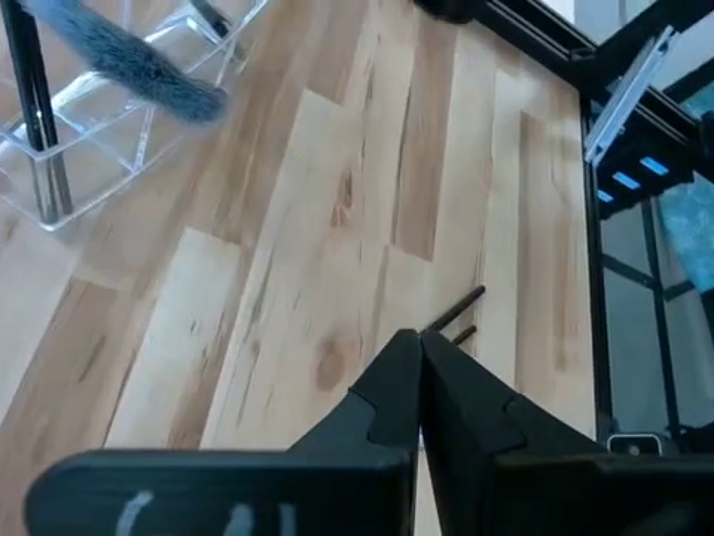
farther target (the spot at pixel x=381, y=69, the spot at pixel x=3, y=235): The spot at pixel x=381, y=69
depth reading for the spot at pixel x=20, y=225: 25 cm
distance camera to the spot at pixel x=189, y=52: 33 cm
